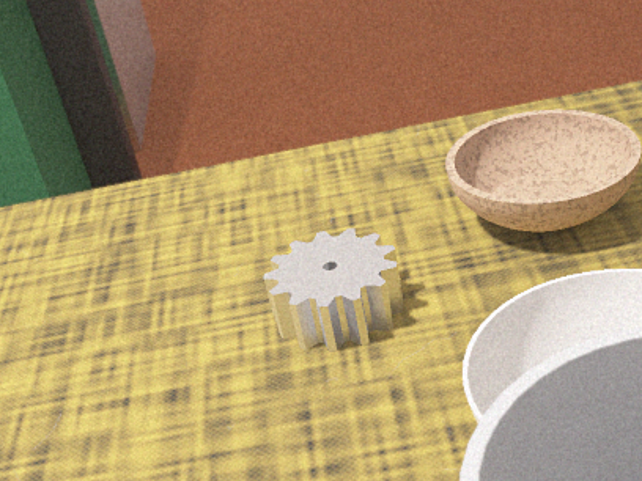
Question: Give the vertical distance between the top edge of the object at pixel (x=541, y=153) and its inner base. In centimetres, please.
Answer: 2.2

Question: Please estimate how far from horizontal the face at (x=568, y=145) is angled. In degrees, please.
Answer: 54

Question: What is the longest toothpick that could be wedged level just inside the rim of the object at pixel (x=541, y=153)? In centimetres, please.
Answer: 7.3

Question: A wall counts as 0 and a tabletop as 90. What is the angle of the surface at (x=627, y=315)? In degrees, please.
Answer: 25

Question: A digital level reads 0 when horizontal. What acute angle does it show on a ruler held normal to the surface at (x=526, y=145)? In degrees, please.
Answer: 35

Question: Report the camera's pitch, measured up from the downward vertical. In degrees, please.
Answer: 58

